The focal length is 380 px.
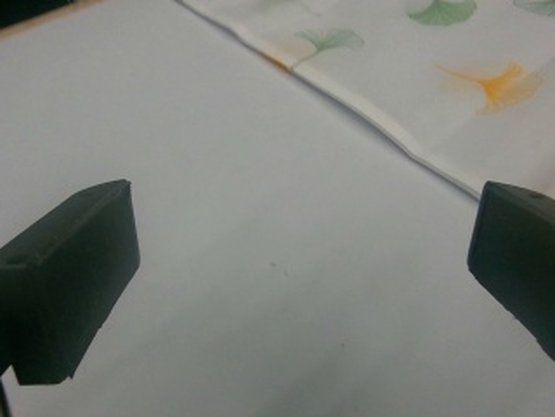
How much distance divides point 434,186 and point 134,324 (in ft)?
0.527

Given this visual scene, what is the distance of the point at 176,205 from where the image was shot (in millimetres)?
203

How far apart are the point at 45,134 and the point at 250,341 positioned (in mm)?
203

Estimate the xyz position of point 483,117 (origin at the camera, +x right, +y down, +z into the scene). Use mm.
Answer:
(125, -56, 228)

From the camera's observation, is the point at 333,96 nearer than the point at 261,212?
No

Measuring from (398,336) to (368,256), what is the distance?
0.126 ft

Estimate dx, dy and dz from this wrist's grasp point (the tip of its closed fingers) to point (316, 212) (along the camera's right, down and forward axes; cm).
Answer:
(1.0, 0.0, 8.1)

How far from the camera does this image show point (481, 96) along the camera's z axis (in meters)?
0.240

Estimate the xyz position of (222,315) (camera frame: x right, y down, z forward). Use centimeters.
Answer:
(-2.3, 4.6, 16.1)

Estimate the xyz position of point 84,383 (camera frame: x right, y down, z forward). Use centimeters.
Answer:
(-7.6, 6.9, 14.8)

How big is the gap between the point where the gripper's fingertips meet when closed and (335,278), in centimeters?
6.6

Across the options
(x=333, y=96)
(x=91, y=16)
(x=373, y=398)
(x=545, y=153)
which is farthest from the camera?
(x=91, y=16)

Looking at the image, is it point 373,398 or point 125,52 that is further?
point 125,52

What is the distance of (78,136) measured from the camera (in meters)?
0.248

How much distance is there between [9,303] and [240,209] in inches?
5.47

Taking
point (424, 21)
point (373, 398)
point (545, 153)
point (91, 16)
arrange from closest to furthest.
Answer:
point (373, 398) < point (545, 153) < point (424, 21) < point (91, 16)

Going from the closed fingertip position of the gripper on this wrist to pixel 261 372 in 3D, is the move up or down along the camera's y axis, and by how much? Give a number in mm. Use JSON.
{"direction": "down", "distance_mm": 61}

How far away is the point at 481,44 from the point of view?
27.8 cm

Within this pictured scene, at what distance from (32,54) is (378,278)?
345 millimetres

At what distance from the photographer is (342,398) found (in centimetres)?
13.7

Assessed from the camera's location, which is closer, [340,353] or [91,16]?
[340,353]

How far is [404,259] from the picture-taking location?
17.2 centimetres

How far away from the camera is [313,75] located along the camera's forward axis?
0.884 ft

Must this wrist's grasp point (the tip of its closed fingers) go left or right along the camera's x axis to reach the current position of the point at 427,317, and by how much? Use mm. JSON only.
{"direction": "right", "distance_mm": 52}

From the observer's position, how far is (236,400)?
0.458 feet

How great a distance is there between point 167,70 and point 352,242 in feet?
0.676

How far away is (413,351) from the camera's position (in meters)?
0.146
